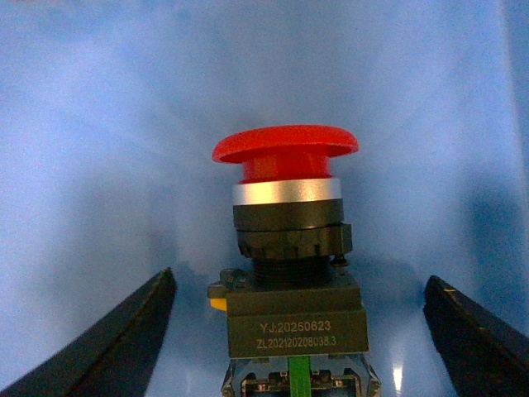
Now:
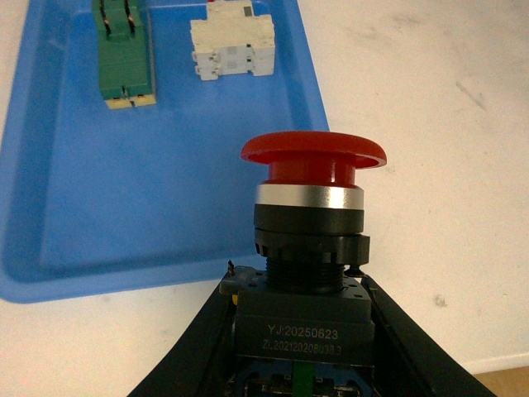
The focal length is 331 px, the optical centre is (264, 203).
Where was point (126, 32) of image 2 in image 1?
out of view
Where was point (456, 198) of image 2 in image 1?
out of view
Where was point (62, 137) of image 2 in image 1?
out of view
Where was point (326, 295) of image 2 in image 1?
on the gripper
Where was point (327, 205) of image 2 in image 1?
moved
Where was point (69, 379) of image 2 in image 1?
out of view
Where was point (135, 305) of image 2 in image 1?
out of view
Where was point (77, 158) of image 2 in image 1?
out of view
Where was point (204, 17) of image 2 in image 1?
out of view
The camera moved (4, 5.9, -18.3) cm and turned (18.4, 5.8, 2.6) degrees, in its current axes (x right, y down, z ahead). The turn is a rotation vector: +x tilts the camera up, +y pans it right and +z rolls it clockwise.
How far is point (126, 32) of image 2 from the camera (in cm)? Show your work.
In image 1: out of view, so can't triangulate
Estimated depth ≈ 30.4 cm
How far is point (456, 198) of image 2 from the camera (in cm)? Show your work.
In image 1: out of view, so can't triangulate
Estimated depth ≈ 29.2 cm
